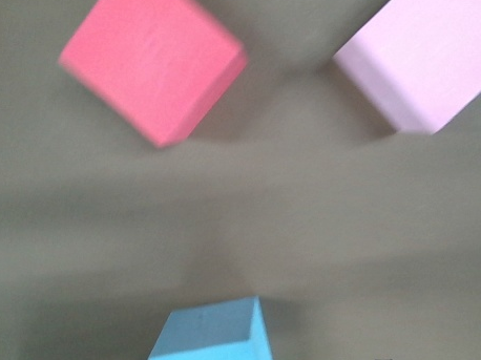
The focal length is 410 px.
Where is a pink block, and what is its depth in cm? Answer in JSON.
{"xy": [147, 50], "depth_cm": 18.4}
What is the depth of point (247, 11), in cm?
23.6
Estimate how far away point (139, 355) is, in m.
0.289
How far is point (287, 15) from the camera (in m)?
0.236
